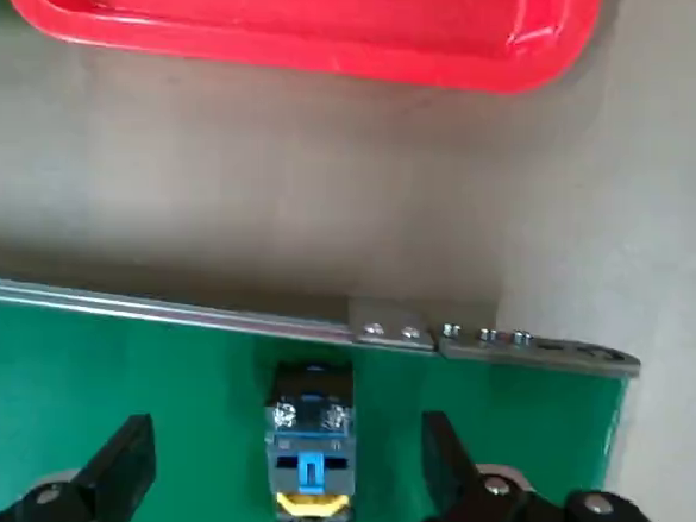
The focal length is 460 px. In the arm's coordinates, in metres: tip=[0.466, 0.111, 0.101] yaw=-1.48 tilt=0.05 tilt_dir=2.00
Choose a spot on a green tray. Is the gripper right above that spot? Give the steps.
Green tray: pixel (36, 382)
Spot straight below the gripper: (291, 417)
Error right in the picture ≈ -0.112 m
Error up in the picture ≈ -0.003 m
Picture right, in the arm's axes = (cos(yaw), sin(yaw)) = (cos(-1.48), sin(-1.48)) = (0.091, -0.996)
Picture up, in the arm's axes = (-sin(yaw), cos(yaw)) = (0.996, 0.091)
Move = error right * picture right + error up * picture up = -0.112 * (0.091, -0.996) + (-0.003) * (0.996, 0.091) = (-0.013, 0.111) m
Goal = tip + move = (0.466, 0.111) + (-0.013, 0.111) = (0.453, 0.222) m
Length of the move = sqrt((-0.013)^2 + 0.111^2) = 0.112 m
Lined up (within 0.02 m)? 0.112 >= 0.02, so no
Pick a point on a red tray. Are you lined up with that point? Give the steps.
Red tray: pixel (472, 29)
Spot straight below the gripper: (291, 417)
Error right in the picture ≈ 0.079 m
Error up in the picture ≈ 0.153 m
Picture right, in the arm's axes = (cos(yaw), sin(yaw)) = (cos(-1.48), sin(-1.48)) = (0.091, -0.996)
Picture up, in the arm's axes = (-sin(yaw), cos(yaw)) = (0.996, 0.091)
Move = error right * picture right + error up * picture up = 0.079 * (0.091, -0.996) + 0.153 * (0.996, 0.091) = (0.160, -0.065) m
Goal = tip + move = (0.466, 0.111) + (0.160, -0.065) = (0.626, 0.046) m
Length of the move = sqrt(0.160^2 + (-0.065)^2) = 0.173 m
Lined up (within 0.02 m)? 0.173 >= 0.02, so no
